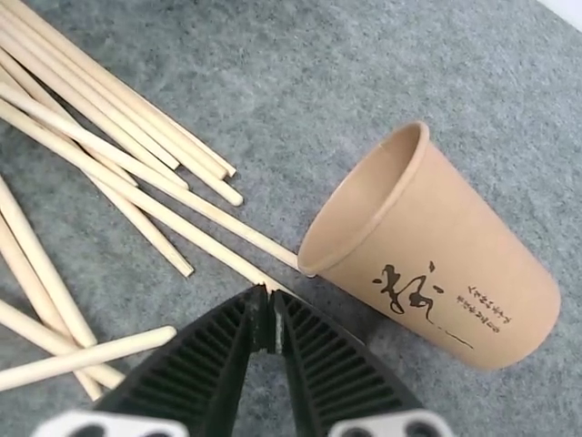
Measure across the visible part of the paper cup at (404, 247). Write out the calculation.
Real span ~ 8.6 cm
Edges: (346, 177), (503, 367)
Span in pixels = sqrt((503 - 346)**2 + (367 - 177)**2) = 246 px
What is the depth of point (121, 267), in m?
0.148
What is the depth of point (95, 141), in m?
0.143
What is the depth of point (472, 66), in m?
0.215
